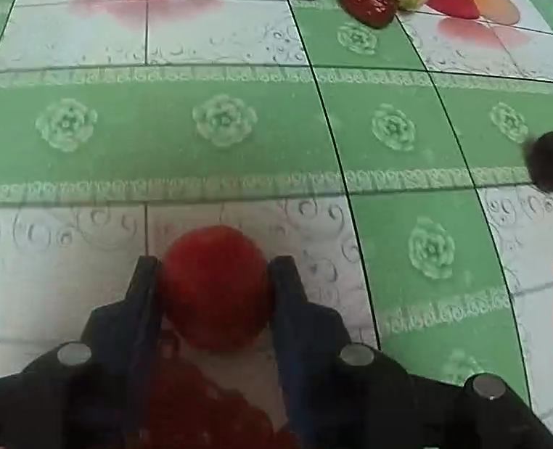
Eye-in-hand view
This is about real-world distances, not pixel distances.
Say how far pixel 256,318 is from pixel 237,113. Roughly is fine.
I get 83 mm.
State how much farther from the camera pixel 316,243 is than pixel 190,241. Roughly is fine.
by 38 mm
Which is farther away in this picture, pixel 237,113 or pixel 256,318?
Pixel 237,113 is further away.
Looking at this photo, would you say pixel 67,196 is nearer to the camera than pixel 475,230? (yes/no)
yes
